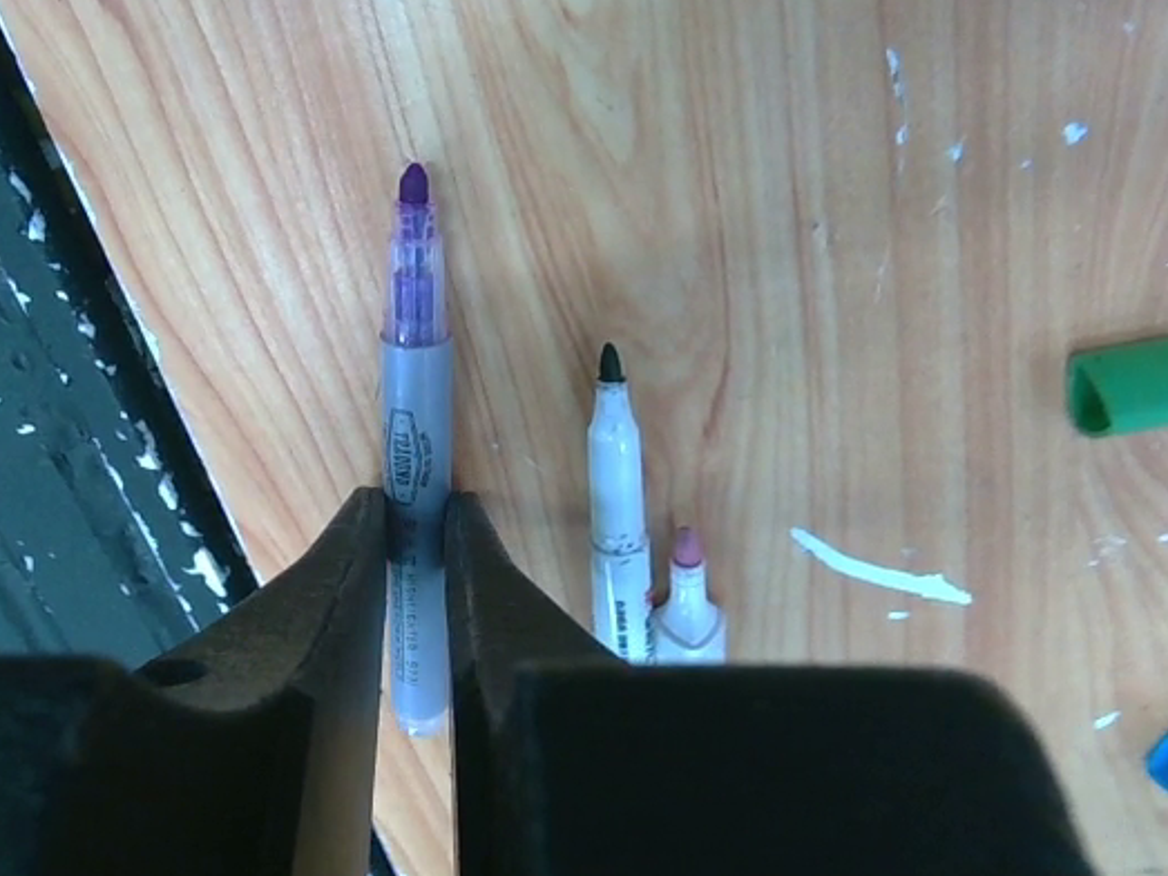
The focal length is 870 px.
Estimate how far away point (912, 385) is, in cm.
13.2
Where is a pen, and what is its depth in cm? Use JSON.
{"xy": [414, 313], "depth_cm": 13.2}
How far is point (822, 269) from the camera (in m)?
0.13
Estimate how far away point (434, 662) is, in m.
0.15
